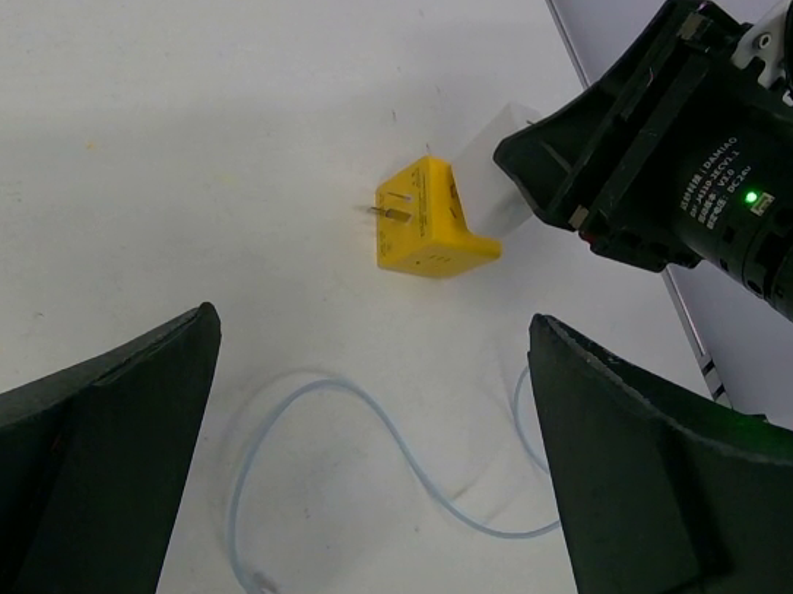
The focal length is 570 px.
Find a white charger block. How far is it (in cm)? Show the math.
Pixel: (495, 207)
Edges: (486, 236), (499, 114)
Span in the image = sqrt((499 - 486)^2 + (236 - 114)^2) = 123 px
Real span ≈ 7.2 cm
Distance from the camera = focal length * real span / span in the image = 570 * 7.2 / 123 = 33.4 cm
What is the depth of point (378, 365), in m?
0.36
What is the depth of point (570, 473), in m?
0.12
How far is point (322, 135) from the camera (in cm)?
38.5
